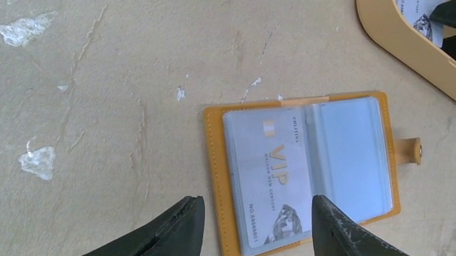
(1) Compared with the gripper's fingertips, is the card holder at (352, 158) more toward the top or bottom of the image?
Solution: The card holder at (352, 158) is closer to the top edge than the gripper's fingertips.
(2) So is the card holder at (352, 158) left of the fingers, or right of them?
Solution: Confirmed: right.
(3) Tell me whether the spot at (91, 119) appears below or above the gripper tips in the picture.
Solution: In the picture, the spot at (91, 119) is above the gripper tips.
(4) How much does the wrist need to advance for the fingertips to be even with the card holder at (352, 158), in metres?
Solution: Around 0.090 metres to go.
